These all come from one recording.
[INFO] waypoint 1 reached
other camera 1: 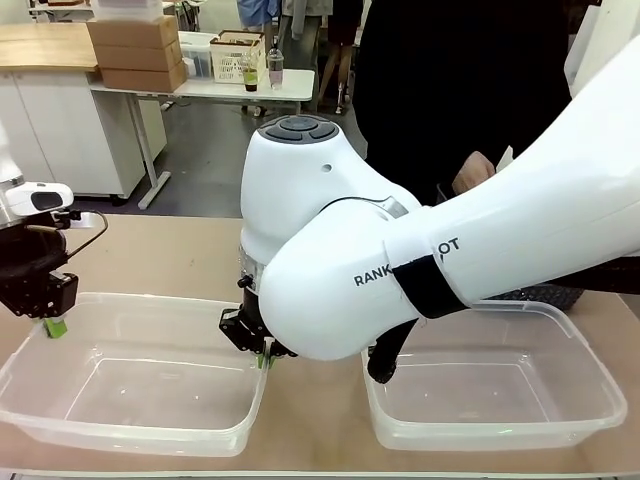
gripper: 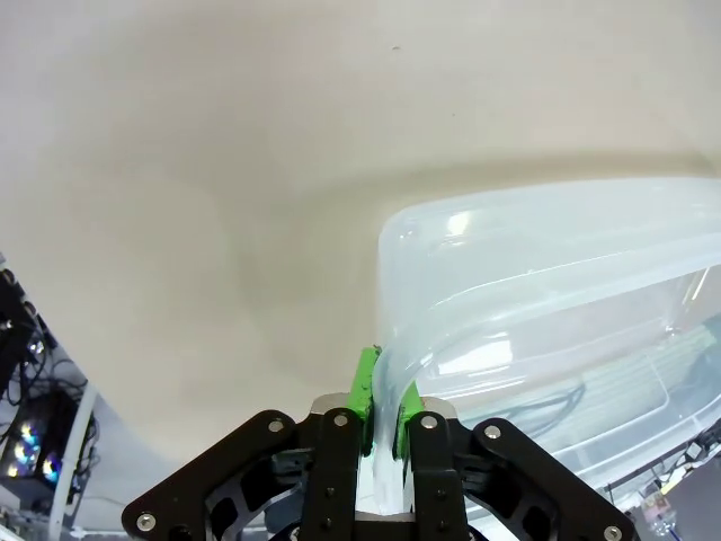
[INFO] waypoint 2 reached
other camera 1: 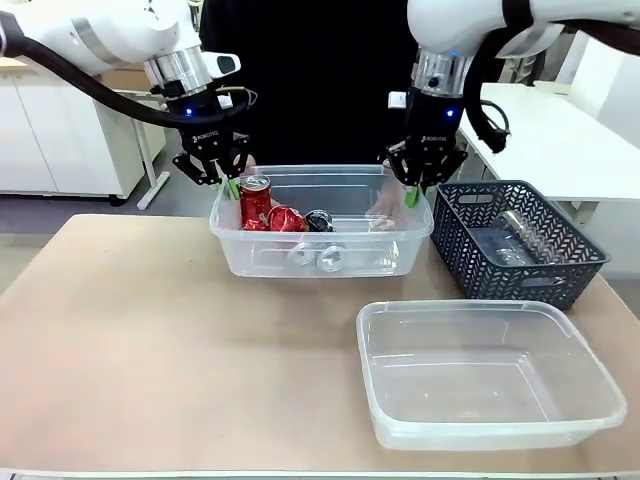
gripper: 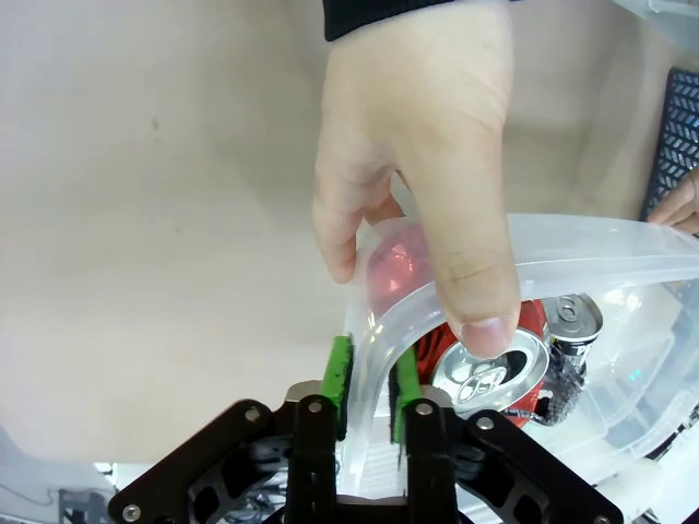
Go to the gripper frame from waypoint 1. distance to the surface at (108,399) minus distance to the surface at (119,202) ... 7.7cm.
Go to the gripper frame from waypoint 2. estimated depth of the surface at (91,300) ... 31.3cm.
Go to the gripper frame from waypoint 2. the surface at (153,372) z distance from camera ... 36.9cm.
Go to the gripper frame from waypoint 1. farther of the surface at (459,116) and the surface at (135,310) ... The surface at (135,310).
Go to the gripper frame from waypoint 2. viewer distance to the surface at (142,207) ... 28.6cm.
